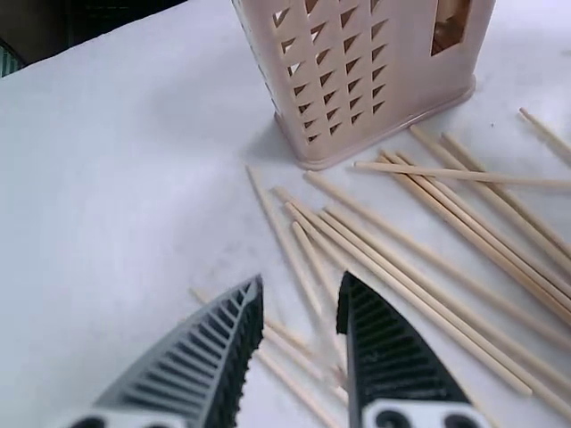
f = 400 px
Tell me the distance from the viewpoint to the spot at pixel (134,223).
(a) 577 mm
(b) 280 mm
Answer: b
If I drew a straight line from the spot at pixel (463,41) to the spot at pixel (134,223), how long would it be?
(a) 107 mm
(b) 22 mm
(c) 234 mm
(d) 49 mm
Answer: c
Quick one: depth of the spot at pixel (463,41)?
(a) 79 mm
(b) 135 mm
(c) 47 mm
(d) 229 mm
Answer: d
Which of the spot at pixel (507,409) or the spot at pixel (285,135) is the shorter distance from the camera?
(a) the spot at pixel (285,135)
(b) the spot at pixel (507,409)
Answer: b
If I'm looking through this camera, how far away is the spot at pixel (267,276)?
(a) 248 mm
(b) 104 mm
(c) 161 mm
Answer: a
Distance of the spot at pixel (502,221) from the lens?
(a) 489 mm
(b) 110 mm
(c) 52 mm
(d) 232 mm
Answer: d
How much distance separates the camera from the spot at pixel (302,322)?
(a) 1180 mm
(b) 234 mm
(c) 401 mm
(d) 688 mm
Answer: b
